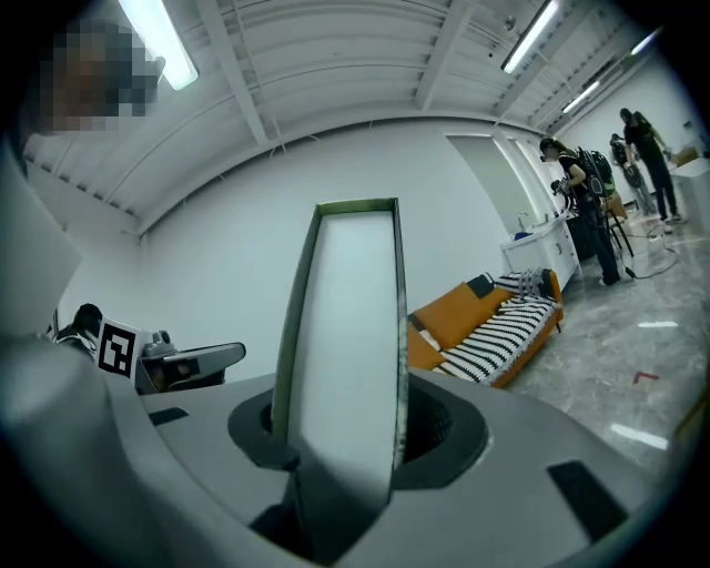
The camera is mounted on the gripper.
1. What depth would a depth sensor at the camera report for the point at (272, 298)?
1.29 metres
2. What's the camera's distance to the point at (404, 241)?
1.42 metres
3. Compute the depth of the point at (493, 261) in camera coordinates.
1.47 metres
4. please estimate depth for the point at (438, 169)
1.57 metres
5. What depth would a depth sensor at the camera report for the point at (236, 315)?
1.25 metres
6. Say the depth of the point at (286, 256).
1.34 metres
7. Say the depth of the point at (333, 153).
1.50 metres
